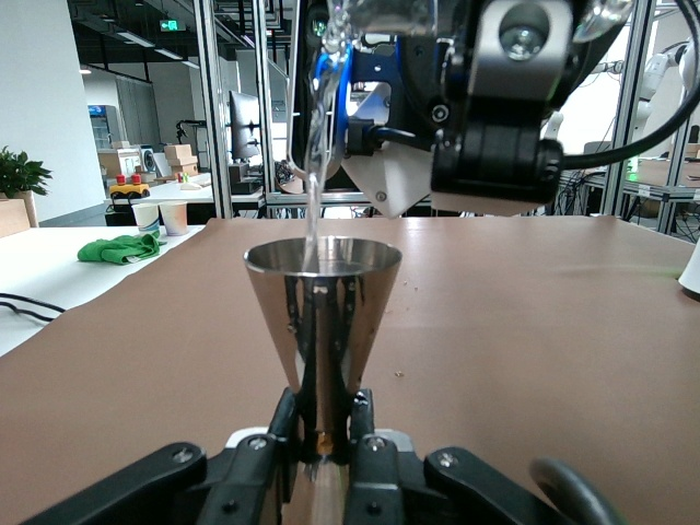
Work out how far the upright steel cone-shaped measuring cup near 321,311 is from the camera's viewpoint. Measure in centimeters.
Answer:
around 11.3 centimeters
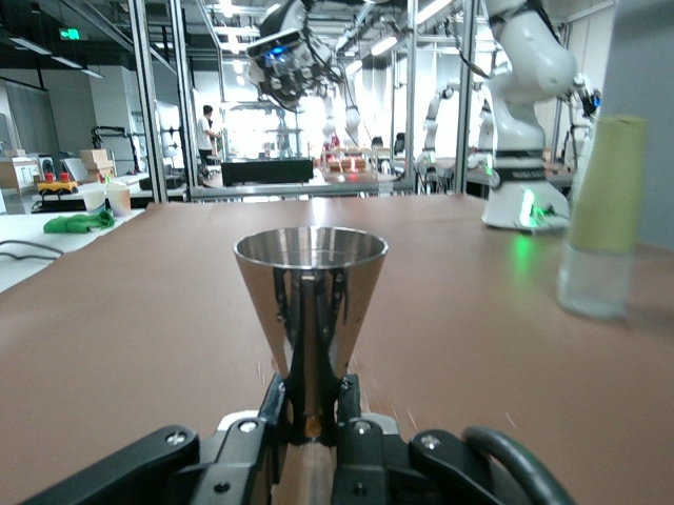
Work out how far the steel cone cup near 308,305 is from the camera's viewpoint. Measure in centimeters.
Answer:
around 11.1 centimeters
